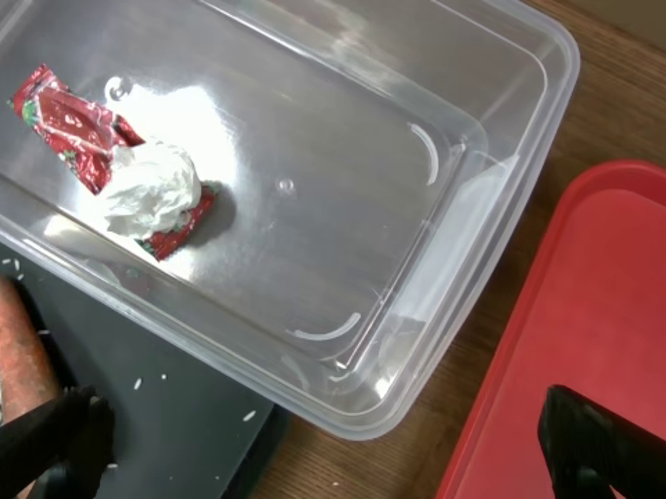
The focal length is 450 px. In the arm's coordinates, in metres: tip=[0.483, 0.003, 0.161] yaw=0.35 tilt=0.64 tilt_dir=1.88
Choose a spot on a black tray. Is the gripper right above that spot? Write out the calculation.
Black tray: at (158, 402)
Spot straight below the gripper: (312, 362)
Gap right in the picture ≈ -0.086 m
Gap up in the picture ≈ -0.024 m
Picture right, in the arm's axes = (cos(yaw), sin(yaw)) = (cos(0.35), sin(0.35)) = (0.939, 0.343)
Picture up, in the arm's axes = (-sin(yaw), cos(yaw)) = (-0.343, 0.939)
Move = gap right * picture right + gap up * picture up = -0.086 * (0.939, 0.343) + (-0.024) * (-0.343, 0.939) = (-0.073, -0.052) m
New position = tip + move = (0.483, 0.003) + (-0.073, -0.052) = (0.410, -0.049) m
Distance to move = sqrt((-0.073)^2 + (-0.052)^2) = 0.090 m
Lined up (within 0.02 m)? 0.090 >= 0.02, so no
